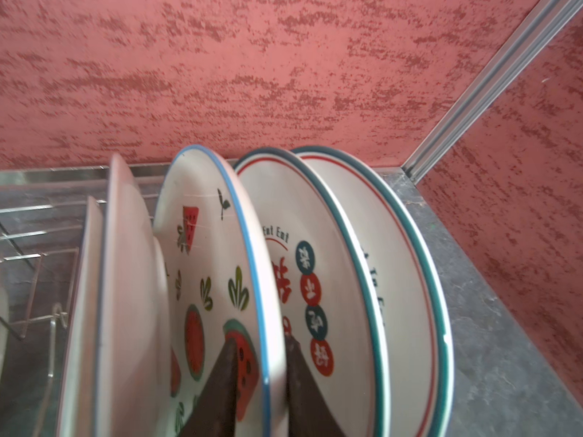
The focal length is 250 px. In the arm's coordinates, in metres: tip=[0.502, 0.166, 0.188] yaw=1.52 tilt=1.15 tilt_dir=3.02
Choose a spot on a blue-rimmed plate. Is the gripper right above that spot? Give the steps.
Blue-rimmed plate: pixel (331, 317)
Spot straight below the gripper: (253, 352)
Error right in the image ≈ 0.040 m
Error up in the image ≈ 0.017 m
Image right, in the arm's axes = (cos(yaw), sin(yaw)) = (cos(1.52), sin(1.52)) = (0.051, 0.999)
Image up, in the arm's axes = (-sin(yaw), cos(yaw)) = (-0.999, 0.051)
Move = error right × image right + error up × image up = 0.040 × (0.051, 0.999) + 0.017 × (-0.999, 0.051) = (-0.015, 0.041) m
Target = tip + move = (0.502, 0.166) + (-0.015, 0.041) = (0.487, 0.207) m
Distance to move = √((-0.015)² + 0.041²) = 0.044 m
Lined up (within 0.02 m)? 0.044 ≥ 0.02, so no
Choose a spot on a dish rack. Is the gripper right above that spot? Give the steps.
Dish rack: pixel (28, 205)
Spot straight below the gripper: (253, 352)
Error right in the image ≈ -0.251 m
Error up in the image ≈ 0.175 m
Image right, in the arm's axes = (cos(yaw), sin(yaw)) = (cos(1.52), sin(1.52)) = (0.051, 0.999)
Image up, in the arm's axes = (-sin(yaw), cos(yaw)) = (-0.999, 0.051)
Move = error right × image right + error up × image up = -0.251 × (0.051, 0.999) + 0.175 × (-0.999, 0.051) = (-0.188, -0.242) m
Target = tip + move = (0.502, 0.166) + (-0.188, -0.242) = (0.314, -0.076) m
Distance to move = √((-0.188)² + (-0.242)²) = 0.306 m
Lined up (within 0.02 m)? 0.306 ≥ 0.02, so no
